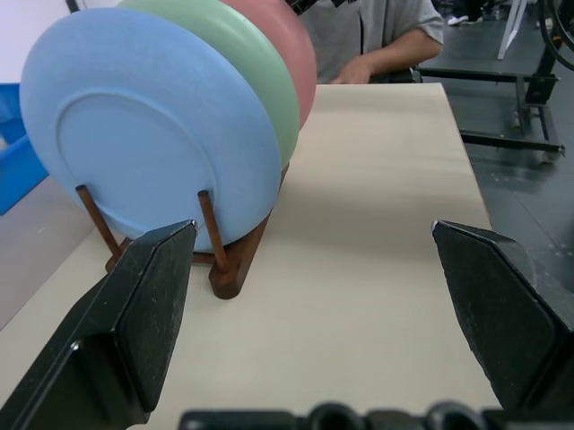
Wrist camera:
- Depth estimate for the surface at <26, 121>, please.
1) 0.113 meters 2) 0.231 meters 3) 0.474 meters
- 2
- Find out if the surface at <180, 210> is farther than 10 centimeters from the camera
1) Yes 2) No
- 1
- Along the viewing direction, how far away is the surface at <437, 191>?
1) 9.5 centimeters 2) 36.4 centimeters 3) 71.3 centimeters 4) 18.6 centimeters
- 2
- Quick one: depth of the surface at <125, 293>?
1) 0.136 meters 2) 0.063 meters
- 2
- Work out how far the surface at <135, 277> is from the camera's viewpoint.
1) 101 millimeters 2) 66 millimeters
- 2
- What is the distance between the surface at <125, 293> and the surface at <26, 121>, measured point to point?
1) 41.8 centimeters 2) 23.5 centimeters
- 2
